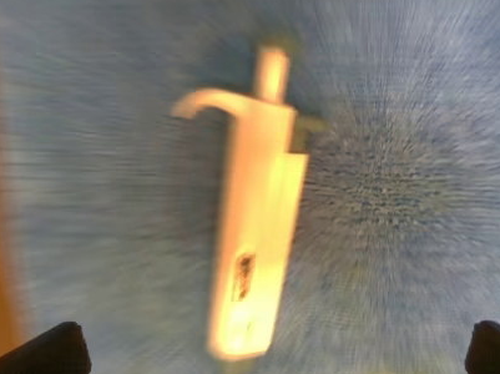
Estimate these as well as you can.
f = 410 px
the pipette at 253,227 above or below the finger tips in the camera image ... above
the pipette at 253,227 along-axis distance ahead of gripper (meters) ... 0.090
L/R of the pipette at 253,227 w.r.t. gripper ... left
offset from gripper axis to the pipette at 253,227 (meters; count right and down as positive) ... (-0.012, 0.021)
